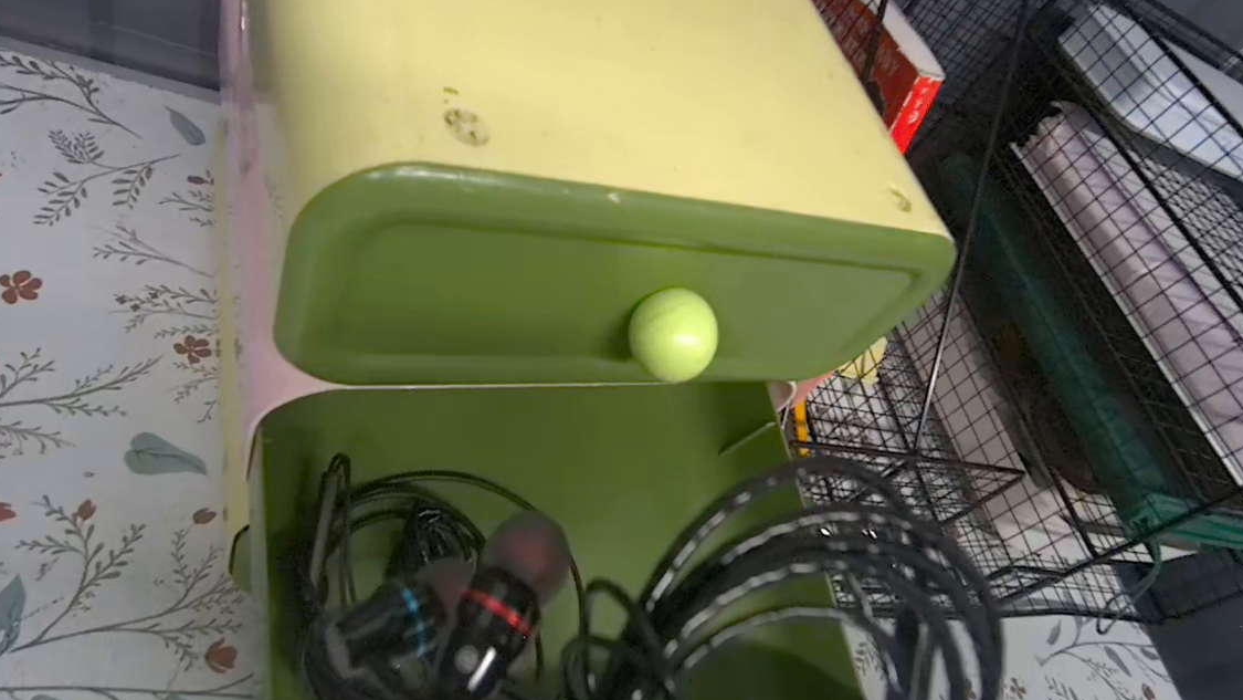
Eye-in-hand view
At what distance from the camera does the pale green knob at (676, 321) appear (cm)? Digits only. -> 19.6
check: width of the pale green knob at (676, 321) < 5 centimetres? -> yes
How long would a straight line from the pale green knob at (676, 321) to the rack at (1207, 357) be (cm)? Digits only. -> 38.0
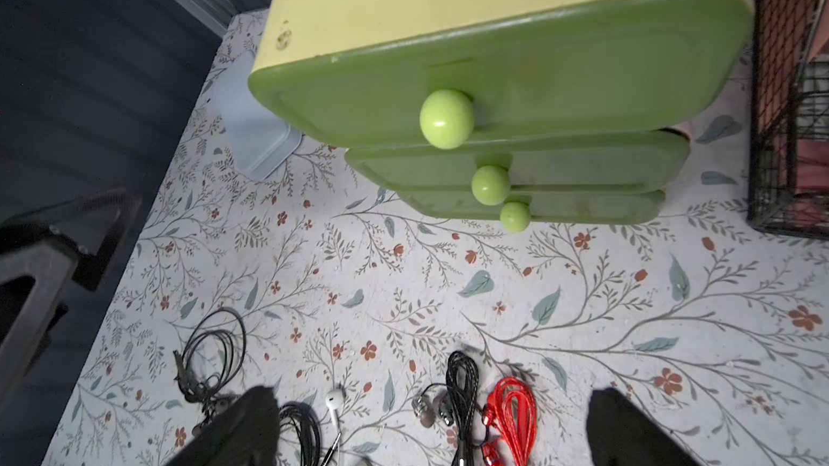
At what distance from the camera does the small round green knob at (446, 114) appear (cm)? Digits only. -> 14.6
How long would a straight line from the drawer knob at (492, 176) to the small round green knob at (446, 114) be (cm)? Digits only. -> 7.5
